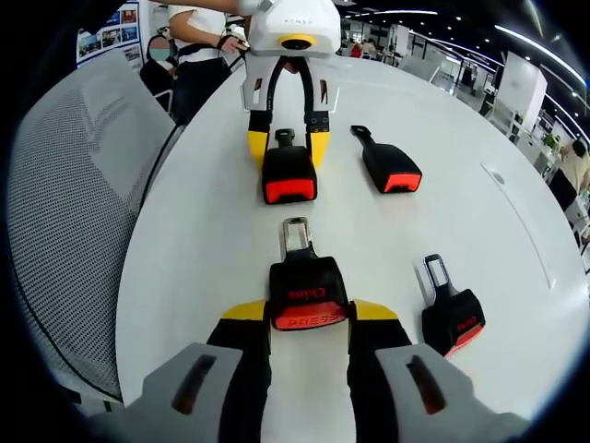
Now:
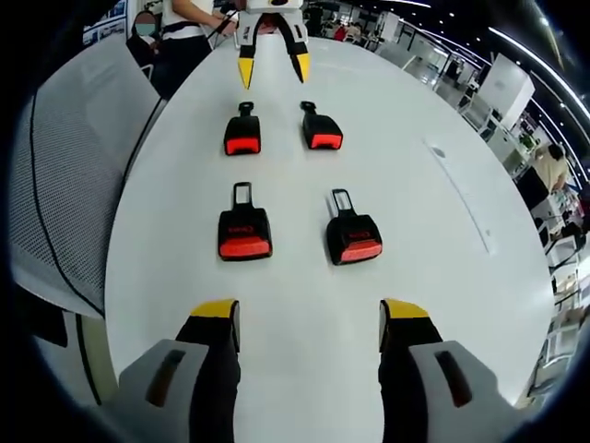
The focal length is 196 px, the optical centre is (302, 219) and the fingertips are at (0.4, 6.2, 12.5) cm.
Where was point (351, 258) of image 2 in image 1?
[456, 351]
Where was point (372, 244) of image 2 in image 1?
[478, 329]
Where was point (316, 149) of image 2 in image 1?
[389, 192]
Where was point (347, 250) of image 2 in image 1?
[454, 347]
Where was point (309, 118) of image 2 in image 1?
[372, 150]
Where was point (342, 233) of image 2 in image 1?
[449, 326]
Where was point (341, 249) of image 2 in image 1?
[448, 347]
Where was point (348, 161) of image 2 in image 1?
[429, 207]
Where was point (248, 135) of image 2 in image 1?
[297, 175]
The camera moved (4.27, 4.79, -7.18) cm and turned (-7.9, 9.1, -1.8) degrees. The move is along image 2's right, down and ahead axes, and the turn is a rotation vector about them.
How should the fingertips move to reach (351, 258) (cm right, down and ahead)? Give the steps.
Same point in image 1: (456, 351)
Lens distortion: too large to triangulate
Depth ≈ 18.3 cm
Right of the camera ≈ 4.8 cm
Down from the camera ≈ 3.8 cm
Offset = (right, down, depth) - fingertips = (4.8, 3.8, 18.3) - (0.4, 6.2, 12.5) = (4.4, -2.4, 5.8) cm
Between the fingers? no
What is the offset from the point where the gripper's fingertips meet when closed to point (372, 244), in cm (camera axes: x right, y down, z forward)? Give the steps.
Same point in image 1: (478, 329)
Lens distortion: too large to triangulate
Depth ≈ 18.3 cm
Right of the camera ≈ 7.0 cm
Down from the camera ≈ 2.4 cm
Offset = (right, down, depth) - fingertips = (7.0, 2.4, 18.3) - (0.4, 6.2, 12.5) = (6.6, -3.8, 5.8) cm
Between the fingers? no
